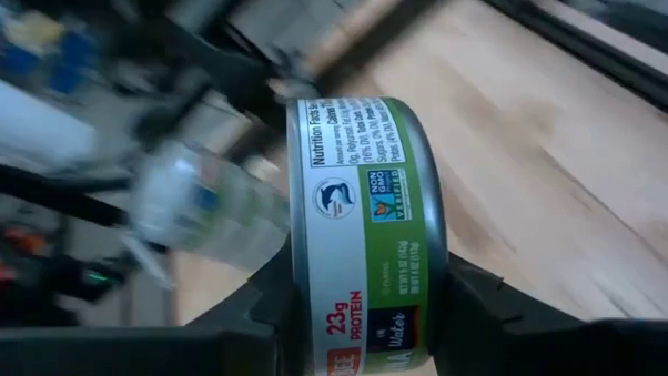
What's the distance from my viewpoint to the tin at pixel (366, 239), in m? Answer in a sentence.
The tin at pixel (366, 239) sits 0.077 m from the camera.

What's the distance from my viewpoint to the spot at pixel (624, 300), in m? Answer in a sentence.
The spot at pixel (624, 300) sits 0.300 m from the camera.

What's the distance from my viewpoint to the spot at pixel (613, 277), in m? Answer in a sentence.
The spot at pixel (613, 277) sits 0.311 m from the camera.

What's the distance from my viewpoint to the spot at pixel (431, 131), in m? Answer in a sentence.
The spot at pixel (431, 131) sits 0.490 m from the camera.

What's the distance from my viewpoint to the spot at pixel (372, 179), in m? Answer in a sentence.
The spot at pixel (372, 179) sits 0.081 m from the camera.

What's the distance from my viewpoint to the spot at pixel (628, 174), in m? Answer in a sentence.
The spot at pixel (628, 174) sits 0.335 m from the camera.

